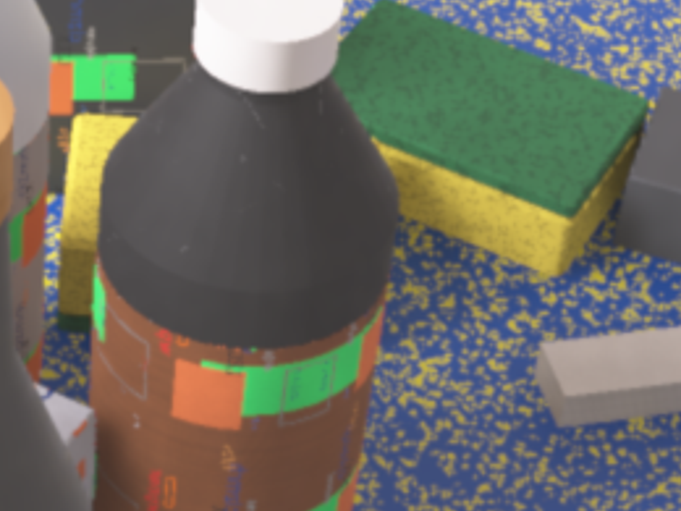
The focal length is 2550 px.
> Where along the depth axis is the block at (624, 376), counting from the camera? I need it in cm. A rough figure will do.
approximately 69 centimetres
> Give the depth of the bottle at (237, 321) relative to the camera. I need it in cm. A rough figure will do.
approximately 55 centimetres
> What is the depth value of the spot at (423, 355)? I need it in cm. A rough figure will do.
approximately 71 centimetres
> How far from the camera would you say the spot at (129, 137) is? I need it in cm. A rough figure will do.
approximately 56 centimetres
